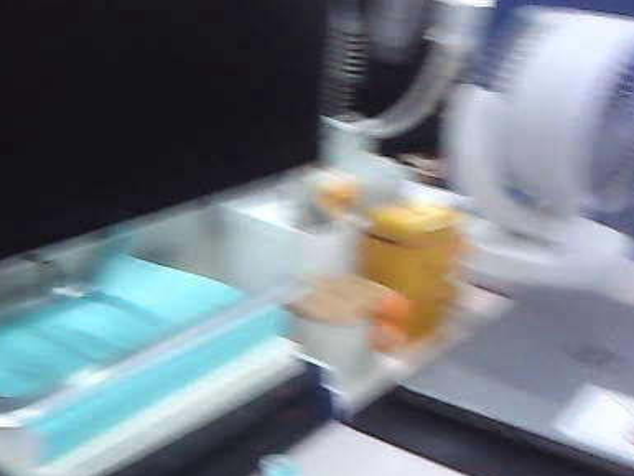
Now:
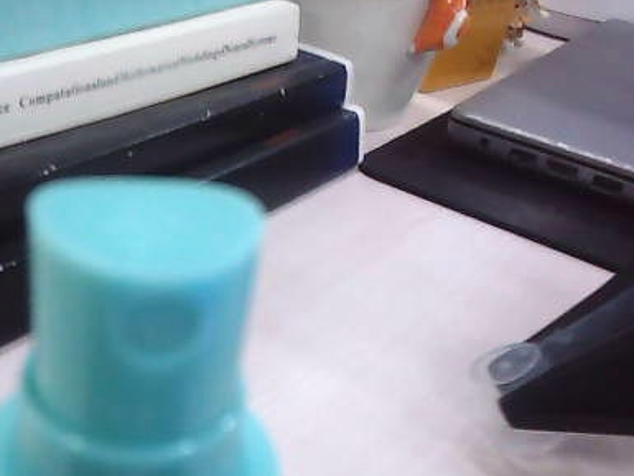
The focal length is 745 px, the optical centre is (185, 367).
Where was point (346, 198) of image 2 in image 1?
[330, 441]
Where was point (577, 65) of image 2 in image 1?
[492, 334]
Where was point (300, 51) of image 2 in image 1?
[301, 361]
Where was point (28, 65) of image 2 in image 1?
[159, 410]
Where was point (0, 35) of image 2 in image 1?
[147, 400]
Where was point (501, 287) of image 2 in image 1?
out of view
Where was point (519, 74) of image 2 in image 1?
[449, 347]
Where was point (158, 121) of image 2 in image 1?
[222, 423]
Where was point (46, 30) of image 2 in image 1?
[167, 391]
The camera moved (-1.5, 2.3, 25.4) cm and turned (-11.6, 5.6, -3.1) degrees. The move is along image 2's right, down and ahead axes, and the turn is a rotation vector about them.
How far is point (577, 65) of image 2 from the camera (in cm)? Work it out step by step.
Match in image 1: (492, 334)
Lens distortion: small
With the camera's turn undone = (492, 334) rotated by (11.6, -5.6, 3.1) degrees = (422, 198)
Parallax in x = 422 - 577 = -155 px
Pixels from centre = 422 - 185 = 237 px
Depth = (focal length * move right - pixels from centre * move ahead) / parallax = (745 * (-1.5) - 237 * 25.4) / (-155) = (-1117.5 - 6019.8) / (-155) = -7137.3 / (-155) = 46.0 cm
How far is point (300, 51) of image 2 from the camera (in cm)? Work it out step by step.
Match in image 1: (301, 361)
Lens distortion: small
With the camera's turn undone = (301, 361) rotated by (11.6, -5.6, 3.1) degrees = (233, 213)
Parallax in y = 213 - 51 = 162 px
Pixels from centre = 213 - 367 = -154 px
Depth = (focal length * move down - pixels from centre * move ahead) / parallax = (745 * 2.3 - (-154) * 25.4) / 162 = (1713.5 - (-3911.6)) / 162 = 5625.1 / 162 = 34.7 cm
